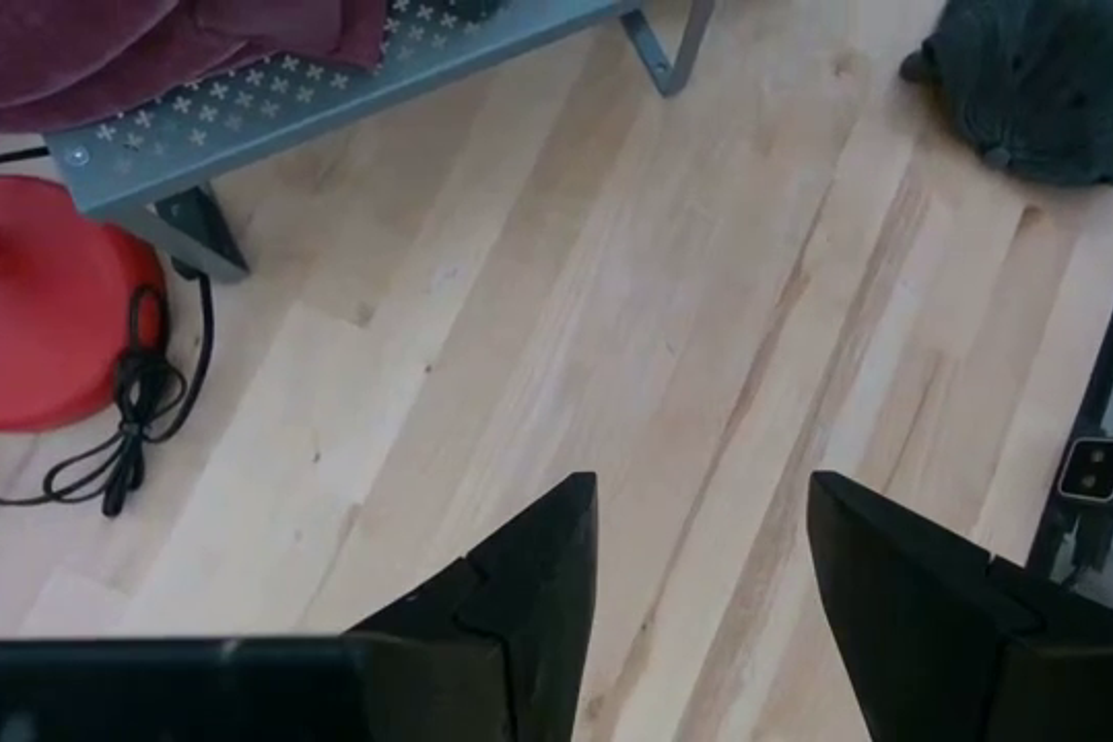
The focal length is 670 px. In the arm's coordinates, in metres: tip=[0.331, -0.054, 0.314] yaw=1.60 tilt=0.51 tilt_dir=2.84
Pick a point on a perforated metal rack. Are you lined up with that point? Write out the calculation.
Perforated metal rack: at (141, 161)
Where the gripper would land: (564, 474)
Error right in the picture ≈ -0.193 m
Error up in the picture ≈ 0.135 m
Picture right, in the arm's axes = (cos(yaw), sin(yaw)) = (cos(1.60), sin(1.60)) = (-0.029, 1.000)
Picture up, in the arm's axes = (-sin(yaw), cos(yaw)) = (-1.000, -0.029)
Move = error right × picture right + error up × picture up = -0.193 × (-0.029, 1.000) + 0.135 × (-1.000, -0.029) = (-0.129, -0.197) m
New position = tip + move = (0.331, -0.054) + (-0.129, -0.197) = (0.202, -0.251) m
Distance to move = √((-0.129)² + (-0.197)²) = 0.235 m
Lined up (within 0.02 m)? 0.235 ≥ 0.02, so no
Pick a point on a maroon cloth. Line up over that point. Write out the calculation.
Maroon cloth: at (62, 83)
Where the gripper would land: (564, 474)
Error right in the picture ≈ -0.211 m
Error up in the picture ≈ 0.154 m
Picture right, in the arm's axes = (cos(yaw), sin(yaw)) = (cos(1.60), sin(1.60)) = (-0.029, 1.000)
Picture up, in the arm's axes = (-sin(yaw), cos(yaw)) = (-1.000, -0.029)
Move = error right × picture right + error up × picture up = -0.211 × (-0.029, 1.000) + 0.154 × (-1.000, -0.029) = (-0.148, -0.215) m
New position = tip + move = (0.331, -0.054) + (-0.148, -0.215) = (0.183, -0.269) m
Distance to move = √((-0.148)² + (-0.215)²) = 0.261 m
Already lined up (within 0.02 m)? 0.261 ≥ 0.02, so no
